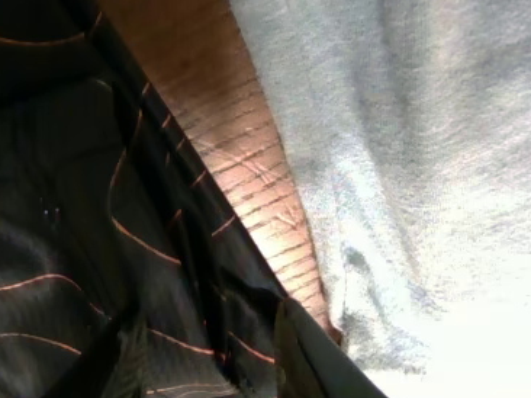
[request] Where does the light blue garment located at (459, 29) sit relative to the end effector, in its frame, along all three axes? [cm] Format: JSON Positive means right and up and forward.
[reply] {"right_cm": 4.9, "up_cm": 5.7, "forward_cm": 2.3}
